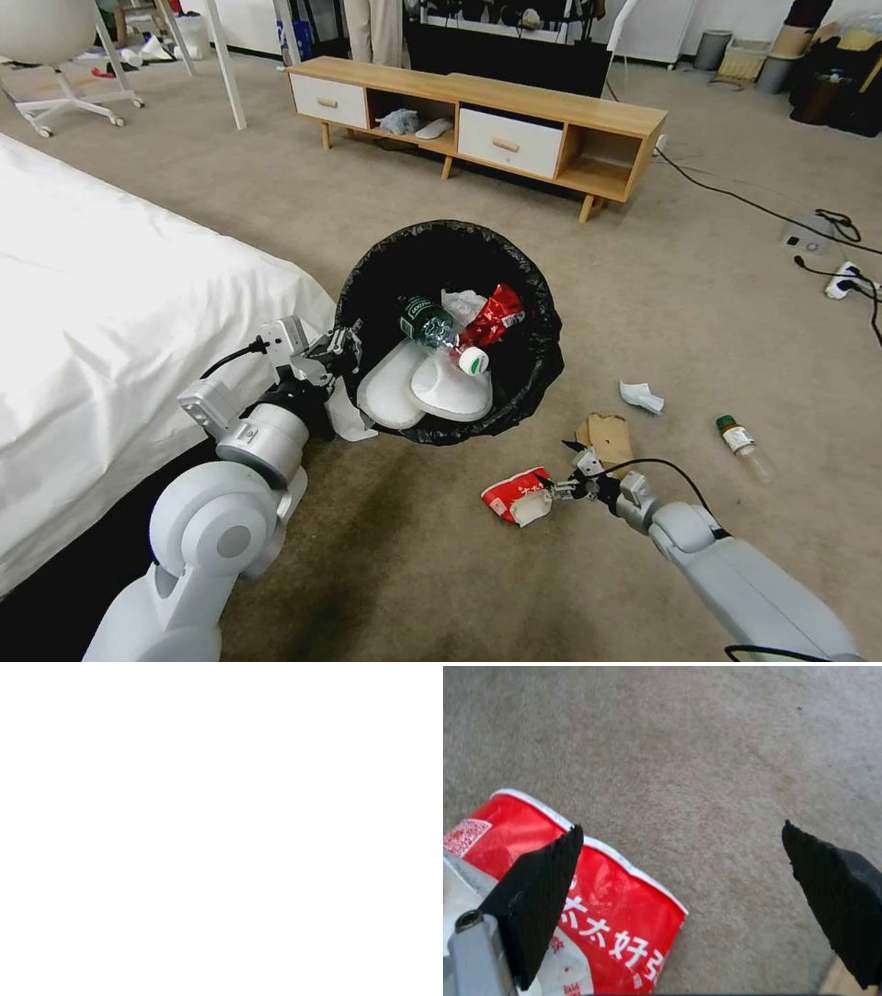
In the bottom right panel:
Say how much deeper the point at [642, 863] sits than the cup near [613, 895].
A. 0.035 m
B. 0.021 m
A
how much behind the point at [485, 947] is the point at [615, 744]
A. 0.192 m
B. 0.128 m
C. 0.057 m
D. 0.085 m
A
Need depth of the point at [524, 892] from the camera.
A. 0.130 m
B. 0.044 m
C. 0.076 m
C
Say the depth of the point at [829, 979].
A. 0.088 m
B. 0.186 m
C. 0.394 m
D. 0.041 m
B
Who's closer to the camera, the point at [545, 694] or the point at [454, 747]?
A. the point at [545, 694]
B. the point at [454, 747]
B
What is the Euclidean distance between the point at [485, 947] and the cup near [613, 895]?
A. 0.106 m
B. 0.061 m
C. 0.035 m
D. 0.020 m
A
